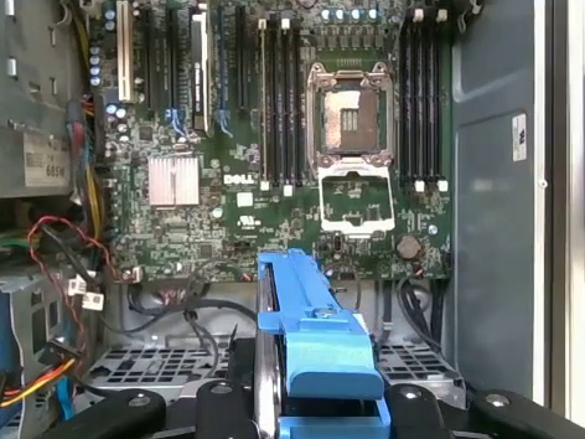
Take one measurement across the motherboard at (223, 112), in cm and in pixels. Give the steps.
Actual size ≈ 31.2 cm
Endpoints: (101, 115), (448, 108)
Size in the image = √((448 - 101)² + (115 - 108)²) = 347 px
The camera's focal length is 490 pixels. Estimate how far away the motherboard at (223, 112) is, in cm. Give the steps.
Distance from the camera = focal length × actual size / size in the image = 490 × 31.2 / 347 = 44.1 cm
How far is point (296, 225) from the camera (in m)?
0.442
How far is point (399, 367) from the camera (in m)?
0.402
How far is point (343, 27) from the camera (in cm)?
43.6
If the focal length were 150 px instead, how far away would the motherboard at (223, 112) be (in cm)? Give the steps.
Distance from the camera = focal length × actual size / size in the image = 150 × 31.2 / 347 = 13.5 cm
